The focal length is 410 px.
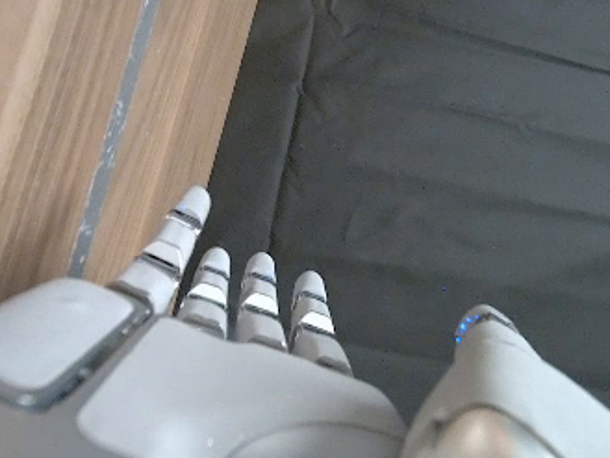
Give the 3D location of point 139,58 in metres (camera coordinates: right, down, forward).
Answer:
(-0.097, -0.092, 0.243)

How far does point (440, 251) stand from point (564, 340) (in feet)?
0.619

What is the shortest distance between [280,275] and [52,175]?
13.04 inches

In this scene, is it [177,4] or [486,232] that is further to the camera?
[486,232]

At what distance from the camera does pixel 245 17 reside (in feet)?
1.558

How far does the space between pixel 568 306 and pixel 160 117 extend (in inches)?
20.21

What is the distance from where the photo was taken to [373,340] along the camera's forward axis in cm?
50.1

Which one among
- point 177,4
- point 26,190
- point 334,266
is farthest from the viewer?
point 334,266

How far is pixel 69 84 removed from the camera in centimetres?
18.2

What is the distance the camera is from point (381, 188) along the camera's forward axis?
0.509m

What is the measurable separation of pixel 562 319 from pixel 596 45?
0.320 m

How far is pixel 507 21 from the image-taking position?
52.9cm

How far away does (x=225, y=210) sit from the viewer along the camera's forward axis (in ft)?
1.627

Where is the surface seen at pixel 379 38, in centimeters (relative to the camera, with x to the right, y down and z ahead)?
(9.0, -21.5, 51.7)

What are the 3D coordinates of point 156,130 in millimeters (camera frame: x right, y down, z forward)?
(-107, -65, 296)

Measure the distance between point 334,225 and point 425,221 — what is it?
11.2 centimetres

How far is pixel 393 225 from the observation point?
1.666 feet

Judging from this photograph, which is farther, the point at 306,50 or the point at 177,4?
the point at 306,50

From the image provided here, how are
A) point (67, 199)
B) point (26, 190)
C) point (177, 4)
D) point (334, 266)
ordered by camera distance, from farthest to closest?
point (334, 266) → point (177, 4) → point (67, 199) → point (26, 190)

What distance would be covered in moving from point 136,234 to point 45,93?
0.146 meters

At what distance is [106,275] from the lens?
267mm

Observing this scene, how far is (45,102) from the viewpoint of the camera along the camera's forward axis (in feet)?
0.554

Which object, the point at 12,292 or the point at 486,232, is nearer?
the point at 12,292
